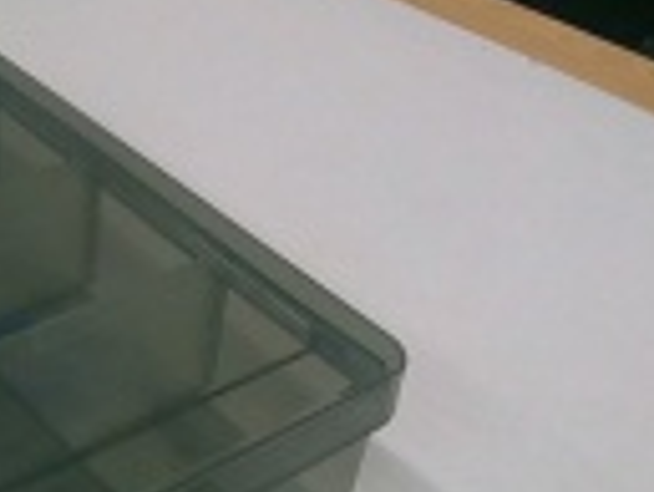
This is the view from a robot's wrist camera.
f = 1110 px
1. What's the distance to the surface at (397,98) from the camera position?
A. 0.87 m
B. 0.42 m
C. 0.21 m
B
2. Order the surface at (164,367) and the surface at (615,443) by distance to the camera: which is closest?
A. the surface at (615,443)
B. the surface at (164,367)
B
3. depth from camera for the surface at (32,448)
A. 0.34 m
B. 0.19 m
B
4. Which is farther away in this picture, the surface at (109,83) or the surface at (154,337)?
A. the surface at (109,83)
B. the surface at (154,337)
A
5. Compute the depth of the surface at (195,291) in camera coordinates.
A. 0.24 m
B. 0.41 m
A
